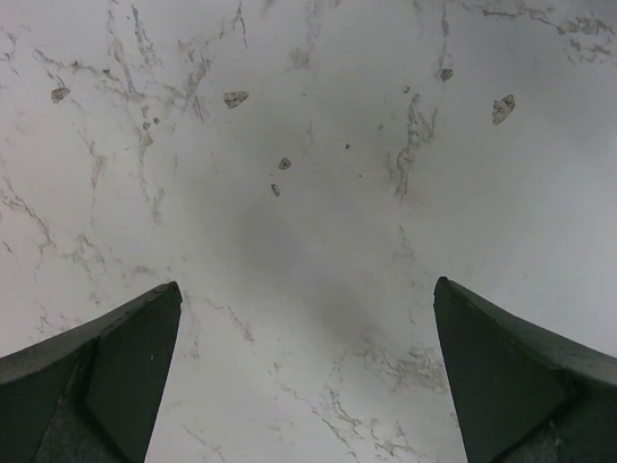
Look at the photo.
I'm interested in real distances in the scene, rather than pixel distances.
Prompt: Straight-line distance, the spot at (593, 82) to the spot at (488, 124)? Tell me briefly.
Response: Around 1.4 inches, point to point.

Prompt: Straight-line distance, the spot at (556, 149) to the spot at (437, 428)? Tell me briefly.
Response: Around 5.1 inches, point to point.

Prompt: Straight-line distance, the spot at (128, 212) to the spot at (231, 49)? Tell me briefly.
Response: Around 3.5 inches, point to point.

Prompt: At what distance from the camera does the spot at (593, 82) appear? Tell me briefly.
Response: 6.1 inches.

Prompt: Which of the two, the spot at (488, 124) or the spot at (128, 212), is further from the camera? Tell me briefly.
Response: The spot at (128, 212) sits farther back.

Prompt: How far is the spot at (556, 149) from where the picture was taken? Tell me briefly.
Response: It's 6.4 inches away.

